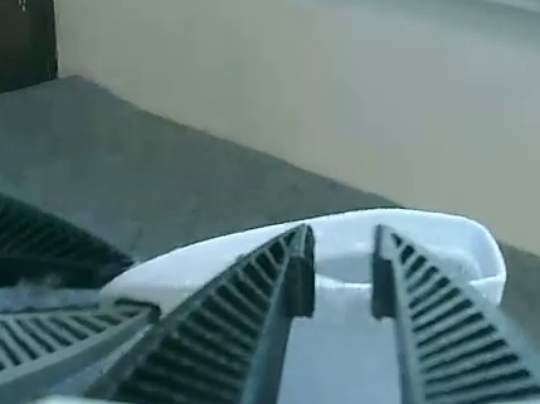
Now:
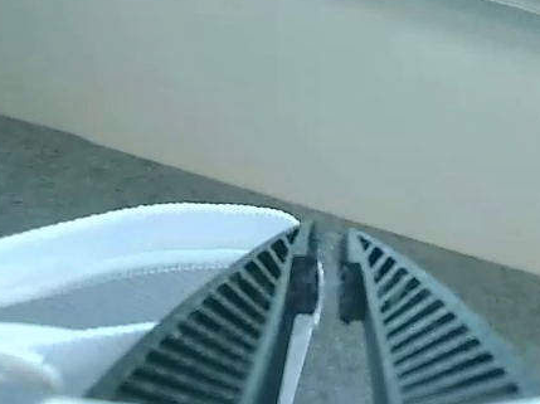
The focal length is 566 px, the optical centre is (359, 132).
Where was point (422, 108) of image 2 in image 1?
out of view
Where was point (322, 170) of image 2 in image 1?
[486, 198]
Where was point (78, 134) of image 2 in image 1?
[278, 156]
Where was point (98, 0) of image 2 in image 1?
[301, 46]
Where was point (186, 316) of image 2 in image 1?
on the gripper
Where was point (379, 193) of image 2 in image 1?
out of view
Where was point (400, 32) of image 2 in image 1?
out of view
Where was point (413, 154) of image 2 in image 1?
out of view
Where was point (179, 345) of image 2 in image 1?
on the gripper
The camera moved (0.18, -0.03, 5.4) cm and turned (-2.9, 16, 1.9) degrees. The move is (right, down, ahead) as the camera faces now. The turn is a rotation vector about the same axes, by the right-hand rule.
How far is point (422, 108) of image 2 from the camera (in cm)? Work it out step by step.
Match in image 1: out of view, so can't triangulate
Estimated depth ≈ 51.3 cm
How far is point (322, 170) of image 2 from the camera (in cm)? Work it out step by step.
Match in image 1: (486, 198)
Lens distortion: small
With the camera's turn undone = (486, 198) rotated by (2.9, -16, -1.9) degrees = (327, 166)
Disparity in x = 327 - 322 = 5 px, too small to triangulate
Estimated depth ≈ 54.2 cm
